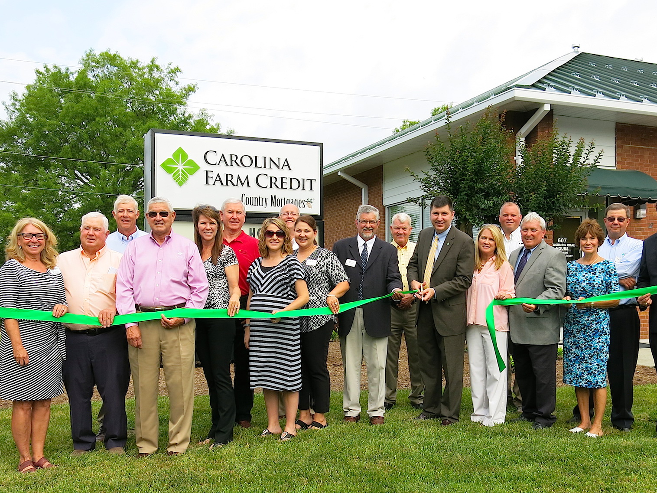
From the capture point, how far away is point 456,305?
6.00m

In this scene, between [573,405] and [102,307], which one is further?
[573,405]

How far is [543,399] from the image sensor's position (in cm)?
571

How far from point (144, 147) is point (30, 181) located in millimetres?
28477

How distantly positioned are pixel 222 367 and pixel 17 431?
5.72ft

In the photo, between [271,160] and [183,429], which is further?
[271,160]

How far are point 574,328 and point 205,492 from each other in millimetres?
3716

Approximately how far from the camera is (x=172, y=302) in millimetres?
4932

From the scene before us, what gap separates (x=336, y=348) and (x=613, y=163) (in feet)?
22.1

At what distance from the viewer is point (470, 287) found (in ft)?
20.0

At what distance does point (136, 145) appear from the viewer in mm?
32539

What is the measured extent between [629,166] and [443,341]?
819 cm

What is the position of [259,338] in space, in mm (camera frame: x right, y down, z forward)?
(-648, 865, 5394)

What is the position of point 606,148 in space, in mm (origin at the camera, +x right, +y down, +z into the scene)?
(5609, -1989, 11793)

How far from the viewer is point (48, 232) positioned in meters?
4.82

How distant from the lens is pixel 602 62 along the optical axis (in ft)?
50.3

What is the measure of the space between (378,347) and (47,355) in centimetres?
316

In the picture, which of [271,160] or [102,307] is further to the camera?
[271,160]

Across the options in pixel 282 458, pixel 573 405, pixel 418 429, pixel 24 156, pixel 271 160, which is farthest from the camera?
pixel 24 156

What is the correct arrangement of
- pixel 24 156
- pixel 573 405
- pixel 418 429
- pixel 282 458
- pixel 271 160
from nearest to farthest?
pixel 282 458
pixel 418 429
pixel 573 405
pixel 271 160
pixel 24 156

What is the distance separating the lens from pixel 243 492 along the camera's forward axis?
13.3 ft

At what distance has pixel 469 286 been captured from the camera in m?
5.97

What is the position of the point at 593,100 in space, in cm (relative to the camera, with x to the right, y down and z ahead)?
(493, -273, 1087)
